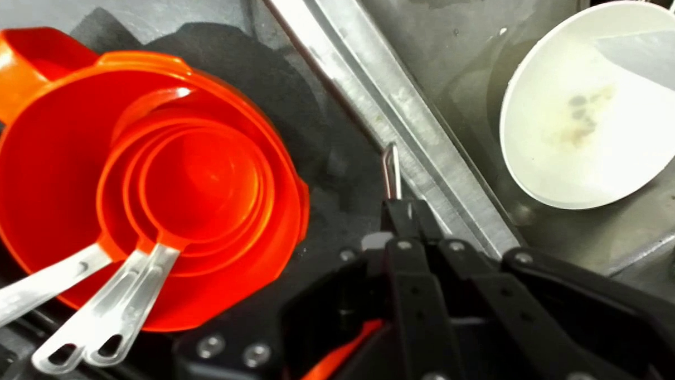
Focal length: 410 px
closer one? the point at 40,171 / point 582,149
the point at 40,171

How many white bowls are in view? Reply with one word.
One

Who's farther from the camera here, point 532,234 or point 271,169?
point 532,234

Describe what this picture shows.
A black gripper reaches over a metal sink area, with nested orange-red measuring cups in a larger container of the same color on the left and a dirty white bowl on the right.

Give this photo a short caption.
Robot gripper above kitchenware at a sink

